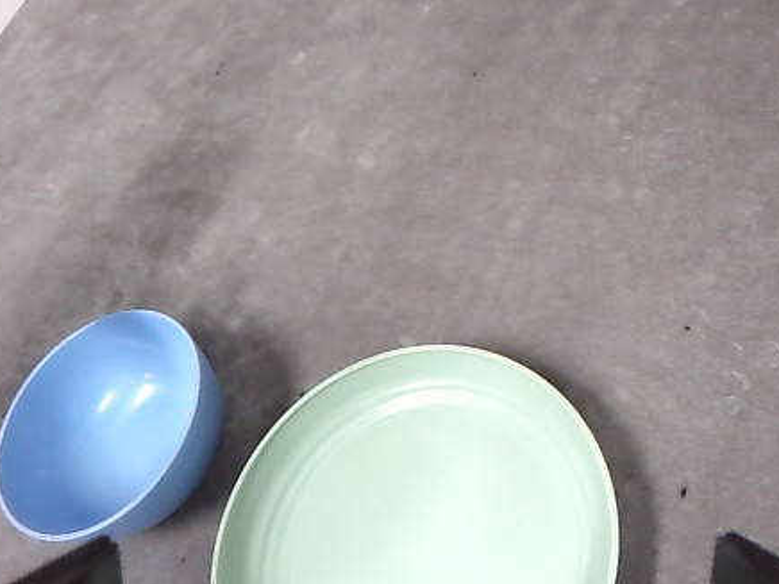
Question: How far is the bowl @ x=109, y=431 displaced sideways from the gripper fingers? I need it in inches. Answer in JSON. Count left as positive.
Answer: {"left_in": 7.3}

Question: fingers to the plate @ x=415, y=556 how far
I need it in inches. Answer in JSON.
Answer: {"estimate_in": 10.5}

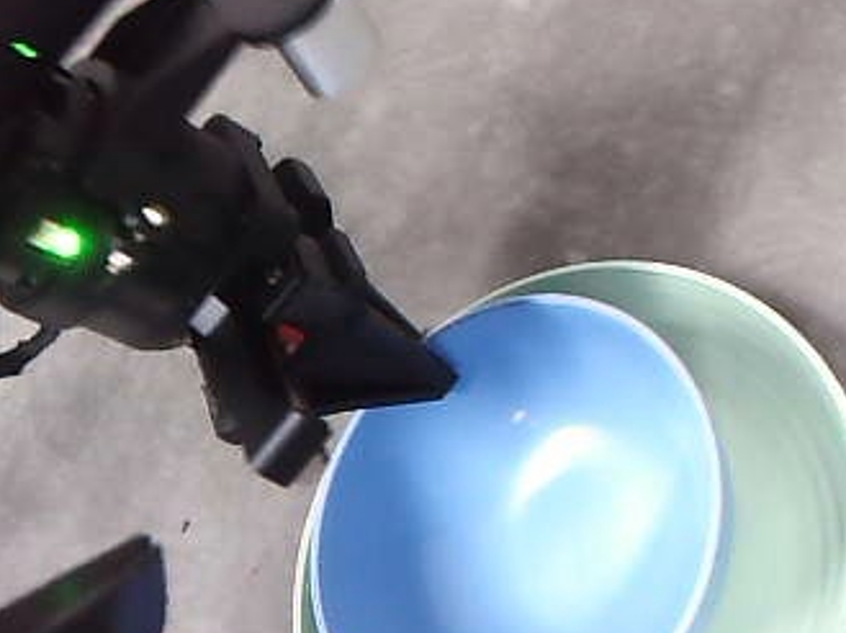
Question: How far is the bowl @ x=515, y=528 displaced sideways from the gripper fingers? I need it in inches. Answer in JSON. Use signs: + is left.
Answer: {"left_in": 1.0}

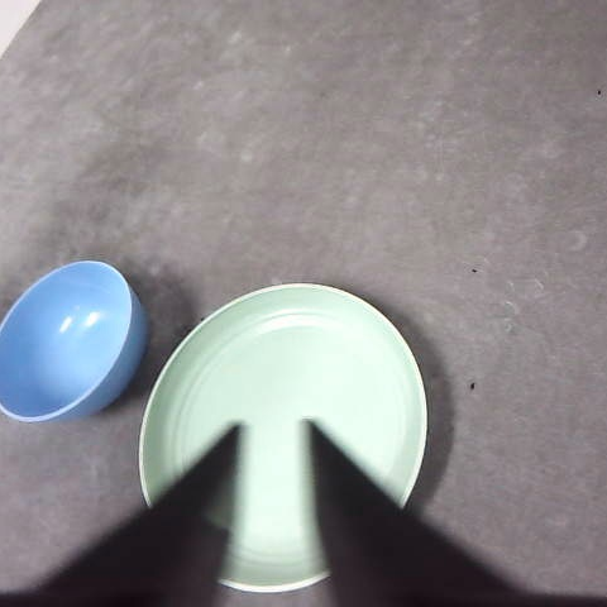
Question: How far is the bowl @ x=68, y=344 displaced sideways from the gripper fingers? I need it in inches. Answer in JSON. Positive means left.
Answer: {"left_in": 6.9}

